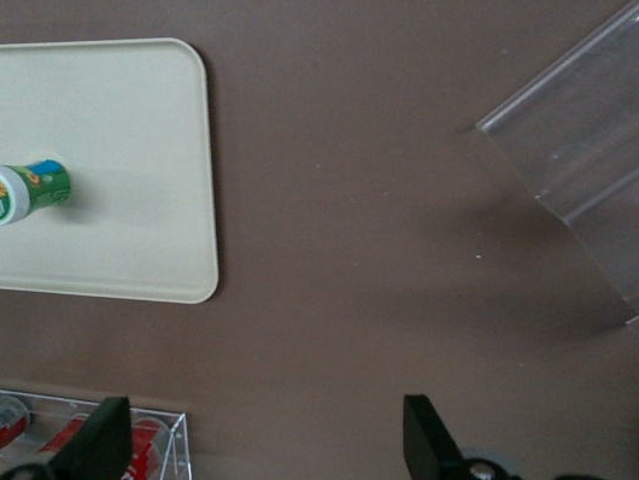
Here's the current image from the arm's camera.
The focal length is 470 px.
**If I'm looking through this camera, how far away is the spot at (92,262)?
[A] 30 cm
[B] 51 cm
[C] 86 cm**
B

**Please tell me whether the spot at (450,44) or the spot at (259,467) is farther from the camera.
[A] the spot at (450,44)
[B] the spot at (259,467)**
B

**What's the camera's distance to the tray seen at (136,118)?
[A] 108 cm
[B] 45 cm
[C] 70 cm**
B

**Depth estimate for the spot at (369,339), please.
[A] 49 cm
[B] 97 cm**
A

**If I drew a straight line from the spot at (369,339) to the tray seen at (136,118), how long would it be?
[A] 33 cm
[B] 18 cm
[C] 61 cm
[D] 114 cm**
A

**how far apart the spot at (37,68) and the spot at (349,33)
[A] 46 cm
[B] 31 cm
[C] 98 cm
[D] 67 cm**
B

